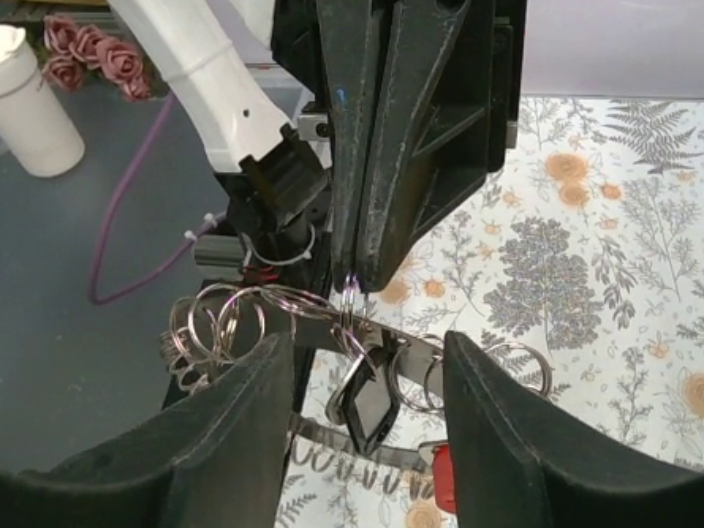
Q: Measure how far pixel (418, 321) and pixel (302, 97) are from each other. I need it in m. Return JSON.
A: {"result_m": 0.373}
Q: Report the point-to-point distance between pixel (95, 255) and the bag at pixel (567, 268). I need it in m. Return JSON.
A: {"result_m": null}
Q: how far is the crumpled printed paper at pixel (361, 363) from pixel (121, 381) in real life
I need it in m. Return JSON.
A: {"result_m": null}
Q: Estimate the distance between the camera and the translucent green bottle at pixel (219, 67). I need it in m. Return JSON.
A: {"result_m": null}
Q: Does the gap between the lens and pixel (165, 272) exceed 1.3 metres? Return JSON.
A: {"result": false}
